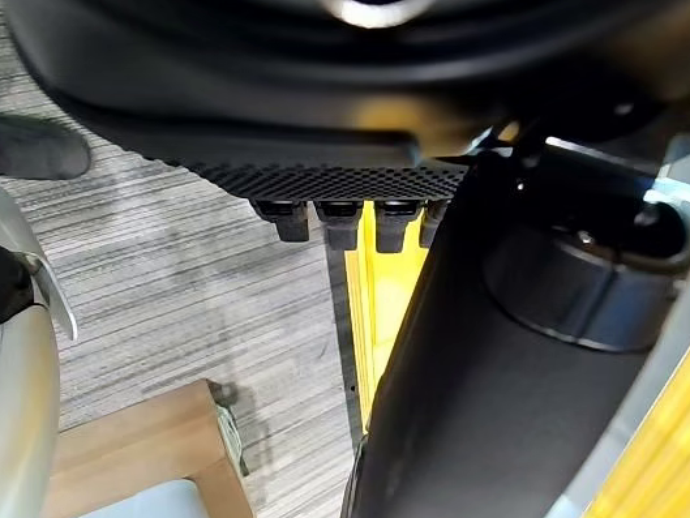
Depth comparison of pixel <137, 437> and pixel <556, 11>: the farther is pixel <137, 437>.
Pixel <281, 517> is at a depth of 103 cm.
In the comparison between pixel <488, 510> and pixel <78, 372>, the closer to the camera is pixel <488, 510>.
